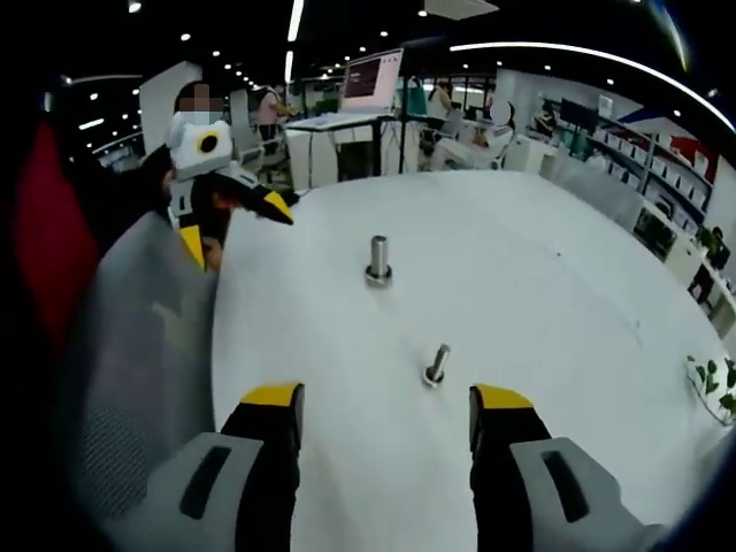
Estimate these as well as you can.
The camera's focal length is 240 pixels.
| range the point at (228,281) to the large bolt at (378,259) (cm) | 23.8 |
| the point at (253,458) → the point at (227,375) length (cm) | 21.5 |
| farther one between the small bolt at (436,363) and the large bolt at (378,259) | large bolt |
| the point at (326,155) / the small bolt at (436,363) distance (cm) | 217.4 |
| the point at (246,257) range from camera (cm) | 37.8 |
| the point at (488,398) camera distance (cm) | 8.9 |
